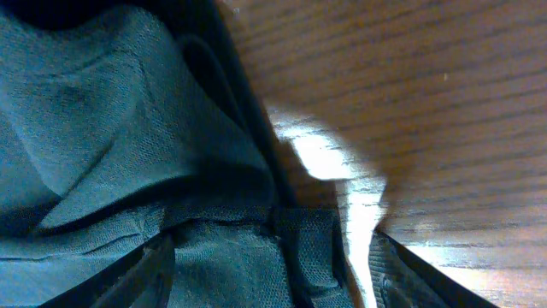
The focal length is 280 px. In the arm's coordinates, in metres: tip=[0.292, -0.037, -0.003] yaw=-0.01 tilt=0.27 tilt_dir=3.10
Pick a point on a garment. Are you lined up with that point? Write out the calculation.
Garment: at (133, 162)
Going straight down, the gripper lands at: (270, 254)
Offset right in the image ≈ -0.048 m
Offset up in the image ≈ 0.030 m
Image right, in the arm's axes = (cos(yaw), sin(yaw)) = (cos(-0.01), sin(-0.01)) = (1.000, -0.010)
Image up, in the arm's axes = (-sin(yaw), cos(yaw)) = (0.010, 1.000)
Move = offset right × image right + offset up × image up = -0.048 × (1.000, -0.010) + 0.030 × (0.010, 1.000) = (-0.048, 0.030) m
Goal = tip + move = (0.292, -0.037) + (-0.048, 0.030) = (0.244, -0.007) m
Distance to move = √((-0.048)² + 0.030²) = 0.057 m
Lined up (within 0.02 m)? 0.057 ≥ 0.02, so no
